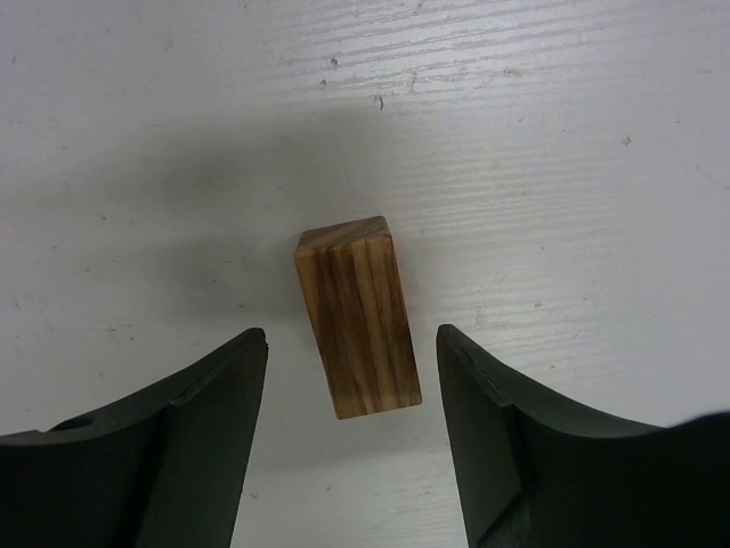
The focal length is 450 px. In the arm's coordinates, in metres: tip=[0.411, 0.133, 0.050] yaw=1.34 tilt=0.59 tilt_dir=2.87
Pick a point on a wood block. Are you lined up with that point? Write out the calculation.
Wood block: at (346, 262)
Spot straight below the gripper: (351, 335)
Gap right in the picture ≈ -0.001 m
Gap up in the picture ≈ 0.027 m
Picture right, in the arm's axes = (cos(yaw), sin(yaw)) = (cos(1.34), sin(1.34)) = (0.229, 0.973)
Picture up, in the arm's axes = (-sin(yaw), cos(yaw)) = (-0.973, 0.229)
Move = gap right × picture right + gap up × picture up = -0.001 × (0.229, 0.973) + 0.027 × (-0.973, 0.229) = (-0.026, 0.005) m
Goal = tip + move = (0.411, 0.133) + (-0.026, 0.005) = (0.385, 0.138) m
Distance to move = √((-0.026)² + 0.005²) = 0.026 m
Lined up (within 0.02 m)? 0.026 ≥ 0.02, so no
